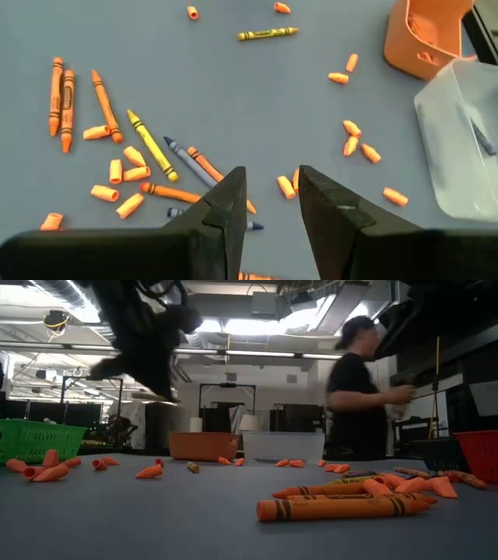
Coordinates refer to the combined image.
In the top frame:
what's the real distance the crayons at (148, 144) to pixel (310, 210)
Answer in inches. roughly 8.0 in
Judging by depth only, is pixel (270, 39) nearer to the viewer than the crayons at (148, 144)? nope
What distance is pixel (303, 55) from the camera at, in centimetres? roughly 34.8 cm
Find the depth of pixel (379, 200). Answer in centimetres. roughly 28.3 cm
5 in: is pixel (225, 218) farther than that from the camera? nope
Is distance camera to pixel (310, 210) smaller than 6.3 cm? nope
